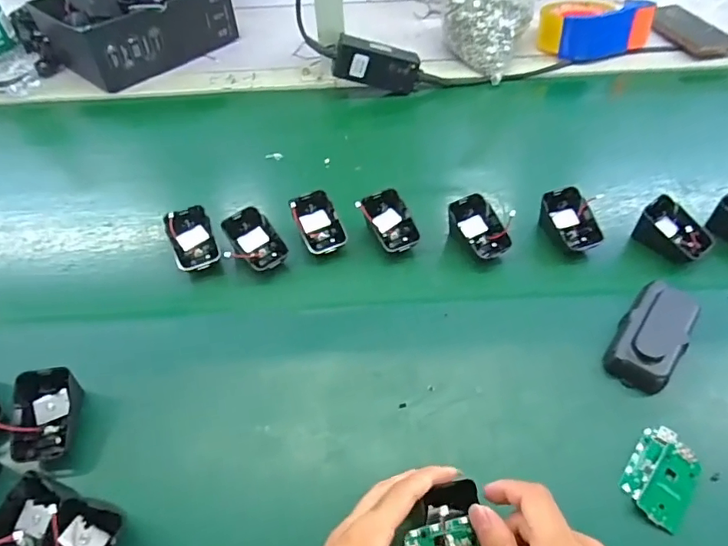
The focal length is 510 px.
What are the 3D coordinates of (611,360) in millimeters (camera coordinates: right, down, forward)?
(210, 74, 435)

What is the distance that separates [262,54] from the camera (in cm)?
82.7

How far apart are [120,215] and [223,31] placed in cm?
40.6

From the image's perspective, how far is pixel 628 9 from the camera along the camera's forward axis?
74.1cm

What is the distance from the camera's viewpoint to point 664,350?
1.410ft

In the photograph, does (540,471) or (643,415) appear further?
(643,415)

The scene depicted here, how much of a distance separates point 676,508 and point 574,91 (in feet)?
2.119

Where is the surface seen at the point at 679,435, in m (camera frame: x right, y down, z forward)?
(0.248, 0.128, 0.404)

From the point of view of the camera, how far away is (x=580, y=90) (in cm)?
81.7

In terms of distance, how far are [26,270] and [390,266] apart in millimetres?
385

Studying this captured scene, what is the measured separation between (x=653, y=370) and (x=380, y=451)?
0.765 feet

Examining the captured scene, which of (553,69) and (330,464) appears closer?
(330,464)

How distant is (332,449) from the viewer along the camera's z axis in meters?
0.407

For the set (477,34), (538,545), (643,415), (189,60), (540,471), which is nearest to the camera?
(538,545)

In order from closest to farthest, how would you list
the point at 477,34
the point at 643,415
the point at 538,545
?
the point at 538,545
the point at 643,415
the point at 477,34

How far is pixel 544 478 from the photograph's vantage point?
380 millimetres

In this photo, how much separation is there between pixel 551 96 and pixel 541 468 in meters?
0.612

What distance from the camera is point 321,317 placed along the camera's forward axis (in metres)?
0.498

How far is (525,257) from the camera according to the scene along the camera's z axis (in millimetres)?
539

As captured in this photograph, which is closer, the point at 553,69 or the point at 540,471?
the point at 540,471

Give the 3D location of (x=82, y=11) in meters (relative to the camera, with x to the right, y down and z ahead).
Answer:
(-0.409, -0.380, 0.746)

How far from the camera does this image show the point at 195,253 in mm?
530

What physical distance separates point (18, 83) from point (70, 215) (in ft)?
1.079
